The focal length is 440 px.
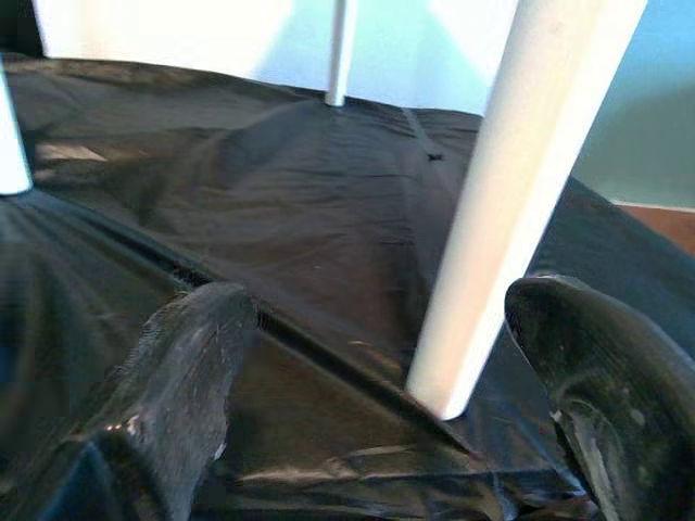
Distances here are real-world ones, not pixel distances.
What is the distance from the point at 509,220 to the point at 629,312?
0.083 meters

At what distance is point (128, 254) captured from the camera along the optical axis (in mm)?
209

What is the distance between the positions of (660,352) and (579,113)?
0.313 feet

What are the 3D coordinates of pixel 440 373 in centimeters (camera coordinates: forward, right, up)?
(17.2, 3.6, -4.8)

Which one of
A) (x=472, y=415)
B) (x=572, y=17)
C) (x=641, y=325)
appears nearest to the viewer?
(x=641, y=325)

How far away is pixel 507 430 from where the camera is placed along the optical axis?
168mm

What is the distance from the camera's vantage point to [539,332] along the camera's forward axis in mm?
89

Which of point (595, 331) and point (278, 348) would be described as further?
point (278, 348)

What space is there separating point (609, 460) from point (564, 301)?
26 millimetres

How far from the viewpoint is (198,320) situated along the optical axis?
0.074 meters

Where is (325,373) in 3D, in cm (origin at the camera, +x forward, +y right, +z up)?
(17.4, -0.9, -4.8)

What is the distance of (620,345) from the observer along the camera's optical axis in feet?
0.218

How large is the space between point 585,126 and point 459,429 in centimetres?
11.6

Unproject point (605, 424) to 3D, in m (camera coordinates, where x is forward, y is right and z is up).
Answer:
(0.069, 0.040, -0.027)

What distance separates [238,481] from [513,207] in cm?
12.7

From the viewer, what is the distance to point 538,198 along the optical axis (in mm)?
147

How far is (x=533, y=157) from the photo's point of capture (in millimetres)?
141

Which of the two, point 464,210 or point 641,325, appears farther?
point 464,210

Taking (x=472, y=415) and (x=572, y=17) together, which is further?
(x=472, y=415)

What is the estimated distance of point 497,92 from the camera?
143 millimetres

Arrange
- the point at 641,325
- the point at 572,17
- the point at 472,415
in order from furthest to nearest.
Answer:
1. the point at 472,415
2. the point at 572,17
3. the point at 641,325

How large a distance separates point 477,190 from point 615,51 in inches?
2.18

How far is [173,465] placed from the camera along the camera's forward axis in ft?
0.212
